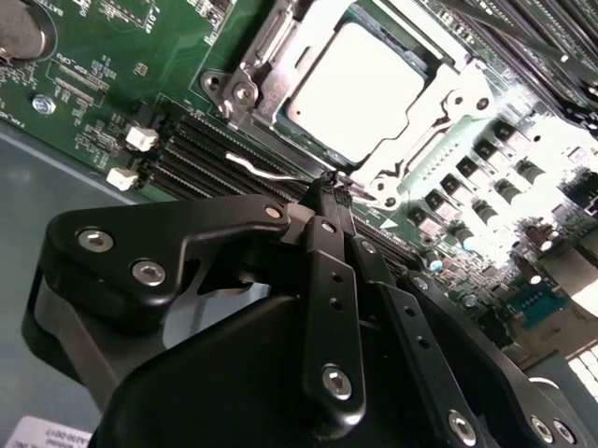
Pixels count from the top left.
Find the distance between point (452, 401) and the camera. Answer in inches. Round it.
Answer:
3 in
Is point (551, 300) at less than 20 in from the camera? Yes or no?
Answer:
Yes
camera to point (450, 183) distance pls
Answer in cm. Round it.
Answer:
17 cm
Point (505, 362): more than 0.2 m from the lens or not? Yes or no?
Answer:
No
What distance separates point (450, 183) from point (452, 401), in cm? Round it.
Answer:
12 cm
